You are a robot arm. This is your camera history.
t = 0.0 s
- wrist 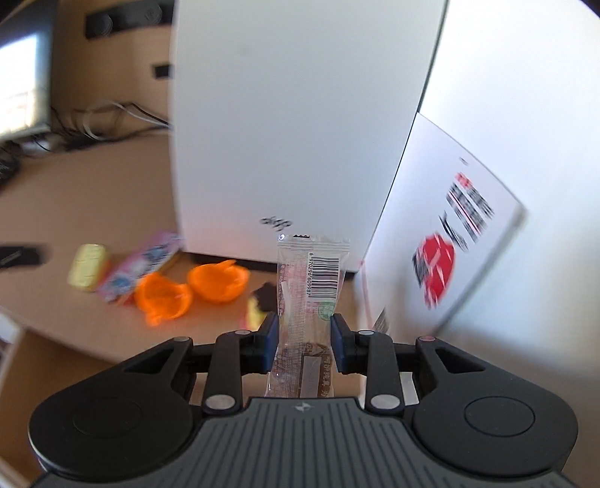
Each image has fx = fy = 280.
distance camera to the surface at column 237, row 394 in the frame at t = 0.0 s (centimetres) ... 6
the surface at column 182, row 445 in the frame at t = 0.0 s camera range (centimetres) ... 4
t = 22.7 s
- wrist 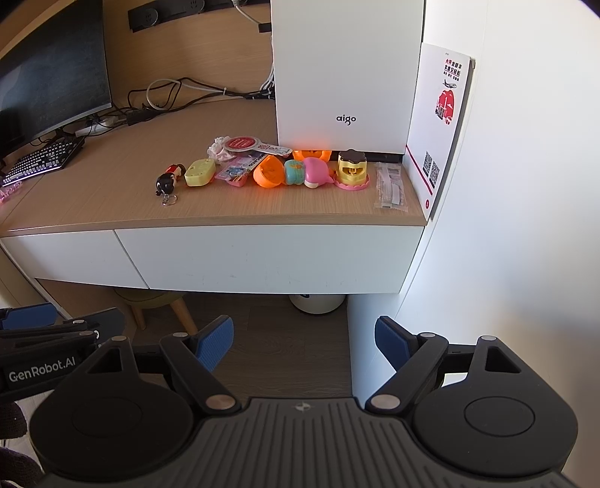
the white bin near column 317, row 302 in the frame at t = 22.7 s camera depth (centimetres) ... 116
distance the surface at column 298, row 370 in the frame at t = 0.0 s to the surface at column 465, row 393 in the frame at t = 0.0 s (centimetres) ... 9
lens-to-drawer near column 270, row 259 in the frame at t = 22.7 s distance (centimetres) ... 44
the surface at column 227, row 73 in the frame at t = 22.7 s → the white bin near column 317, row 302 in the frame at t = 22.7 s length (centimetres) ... 92
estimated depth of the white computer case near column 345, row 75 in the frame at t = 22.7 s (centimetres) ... 35
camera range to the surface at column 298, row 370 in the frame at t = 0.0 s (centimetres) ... 13
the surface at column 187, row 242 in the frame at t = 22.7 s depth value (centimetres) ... 41
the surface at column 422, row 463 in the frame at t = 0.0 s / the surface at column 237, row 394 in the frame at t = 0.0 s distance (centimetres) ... 4
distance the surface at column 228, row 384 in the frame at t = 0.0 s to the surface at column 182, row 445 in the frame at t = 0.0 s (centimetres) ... 2
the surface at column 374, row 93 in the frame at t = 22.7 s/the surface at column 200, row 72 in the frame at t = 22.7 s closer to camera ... surface at column 374, row 93 in the frame at t = 22.7 s
